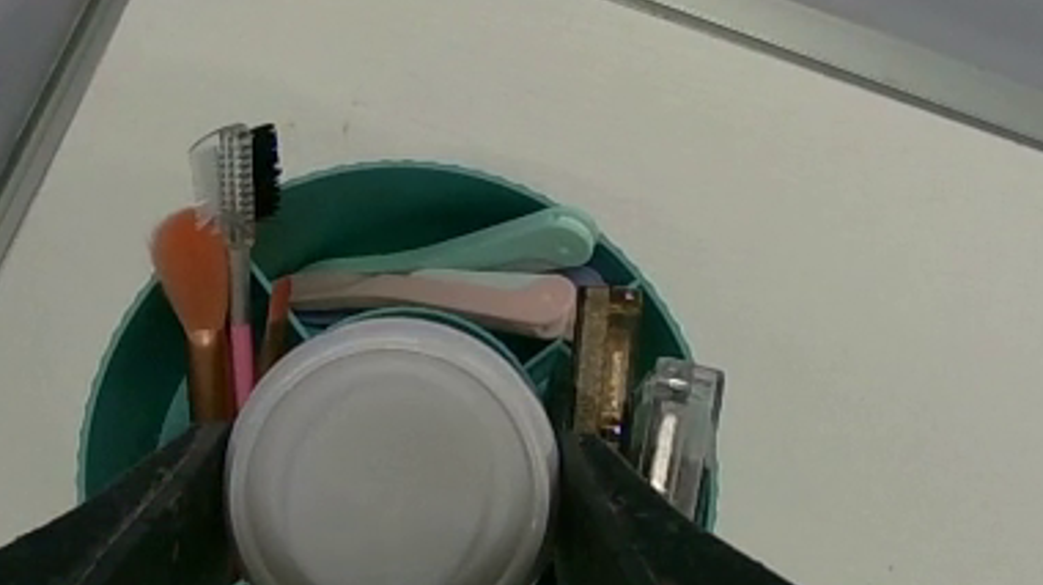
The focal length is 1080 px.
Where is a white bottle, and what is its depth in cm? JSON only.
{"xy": [393, 492], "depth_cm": 12.6}
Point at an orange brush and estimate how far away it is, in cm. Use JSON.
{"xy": [198, 300], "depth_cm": 25.5}
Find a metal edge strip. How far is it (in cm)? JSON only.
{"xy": [772, 9], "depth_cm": 40.9}
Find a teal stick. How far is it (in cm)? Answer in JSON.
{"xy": [476, 245], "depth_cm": 27.5}
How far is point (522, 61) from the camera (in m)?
0.38
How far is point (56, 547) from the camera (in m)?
0.10
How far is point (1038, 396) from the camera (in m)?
0.36
